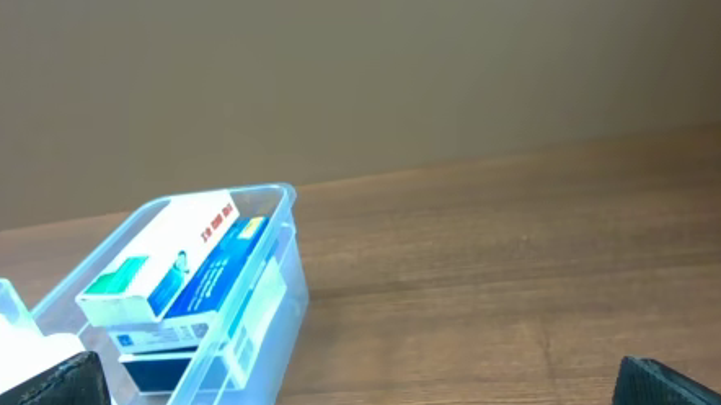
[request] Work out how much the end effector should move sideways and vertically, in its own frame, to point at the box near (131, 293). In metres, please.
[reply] Left by 0.142 m / down by 0.112 m.
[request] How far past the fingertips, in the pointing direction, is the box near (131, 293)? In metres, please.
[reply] 0.179 m.
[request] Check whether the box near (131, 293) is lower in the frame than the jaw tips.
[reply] No.
